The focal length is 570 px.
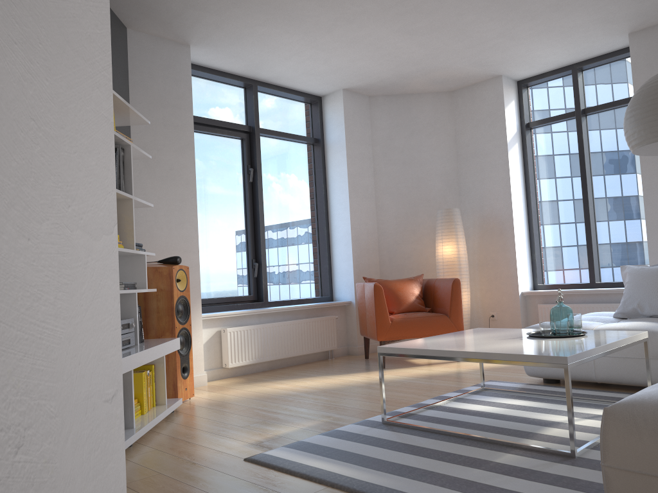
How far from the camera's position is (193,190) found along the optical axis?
4982 millimetres

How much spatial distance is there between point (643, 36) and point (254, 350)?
4.65 metres

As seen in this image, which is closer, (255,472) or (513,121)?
(255,472)

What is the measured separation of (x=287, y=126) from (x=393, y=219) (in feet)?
5.35

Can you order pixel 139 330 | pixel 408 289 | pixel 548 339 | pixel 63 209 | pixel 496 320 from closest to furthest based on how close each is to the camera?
pixel 63 209, pixel 548 339, pixel 139 330, pixel 408 289, pixel 496 320

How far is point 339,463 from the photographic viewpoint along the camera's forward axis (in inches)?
100

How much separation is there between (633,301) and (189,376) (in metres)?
3.35

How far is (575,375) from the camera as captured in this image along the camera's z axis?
3910 mm

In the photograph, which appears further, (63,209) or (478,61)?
(478,61)

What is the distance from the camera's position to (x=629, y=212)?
5800mm

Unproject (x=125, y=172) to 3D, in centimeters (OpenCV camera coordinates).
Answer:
(-131, -48, 366)

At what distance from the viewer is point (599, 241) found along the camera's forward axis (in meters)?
6.01

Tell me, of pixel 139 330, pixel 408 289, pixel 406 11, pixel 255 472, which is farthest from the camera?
pixel 408 289

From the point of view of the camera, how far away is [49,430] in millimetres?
292

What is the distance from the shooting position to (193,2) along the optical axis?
4.32 meters

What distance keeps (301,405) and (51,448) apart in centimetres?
372

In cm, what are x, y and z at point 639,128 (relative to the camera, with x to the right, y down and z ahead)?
(167, -63, 306)

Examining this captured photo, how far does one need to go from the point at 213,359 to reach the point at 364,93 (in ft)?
11.5

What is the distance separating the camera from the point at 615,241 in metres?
5.89

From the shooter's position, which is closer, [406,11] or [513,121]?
[406,11]

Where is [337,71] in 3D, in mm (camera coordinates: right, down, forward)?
(90, -1817, 5914)

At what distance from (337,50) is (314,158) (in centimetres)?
158

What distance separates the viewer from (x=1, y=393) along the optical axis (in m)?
0.25
